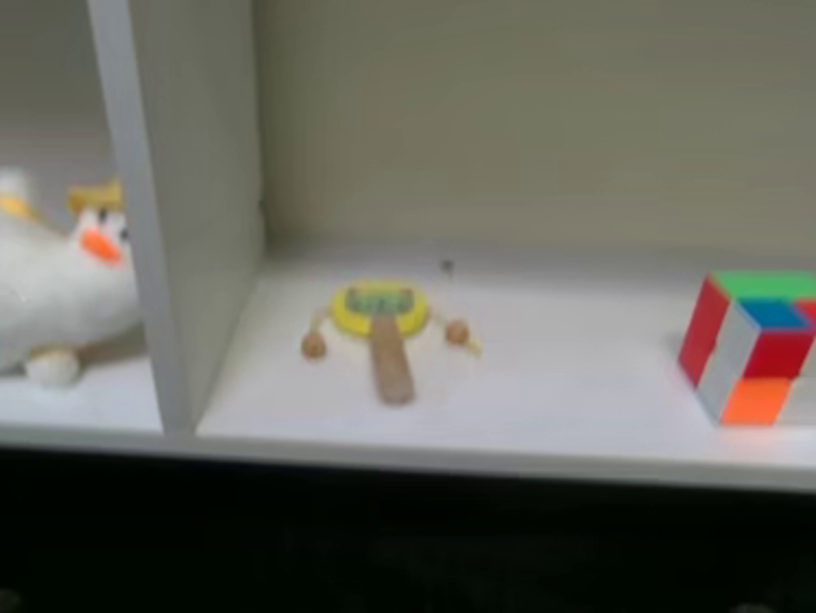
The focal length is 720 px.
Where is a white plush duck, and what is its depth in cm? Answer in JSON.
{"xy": [14, 293], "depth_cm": 29.0}
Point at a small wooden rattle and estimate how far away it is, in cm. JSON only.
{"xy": [376, 310], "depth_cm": 36.6}
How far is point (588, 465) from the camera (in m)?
0.29
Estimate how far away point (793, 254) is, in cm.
44.4
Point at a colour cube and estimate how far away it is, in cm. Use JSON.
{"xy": [775, 347], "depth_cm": 28.5}
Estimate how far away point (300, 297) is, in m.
0.39
